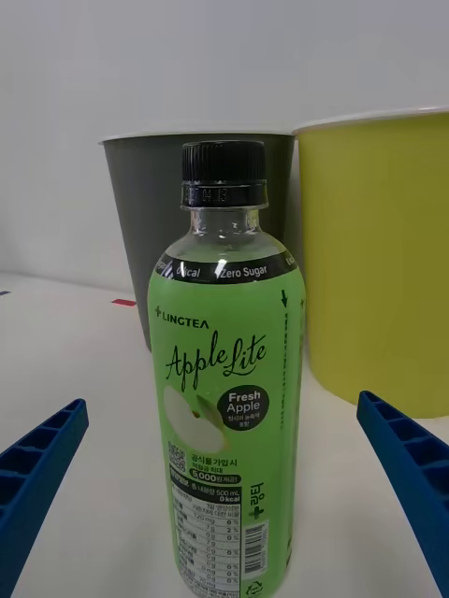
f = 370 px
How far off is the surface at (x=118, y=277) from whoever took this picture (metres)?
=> About 0.641 m.
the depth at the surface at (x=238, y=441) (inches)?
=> About 5.4 in.
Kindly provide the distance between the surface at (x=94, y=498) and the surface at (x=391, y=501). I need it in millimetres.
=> About 189 mm.
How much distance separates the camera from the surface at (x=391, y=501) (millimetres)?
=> About 228 mm.
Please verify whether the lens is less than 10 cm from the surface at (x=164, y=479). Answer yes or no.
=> No.
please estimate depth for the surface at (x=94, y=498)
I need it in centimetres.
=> About 23.7 cm.
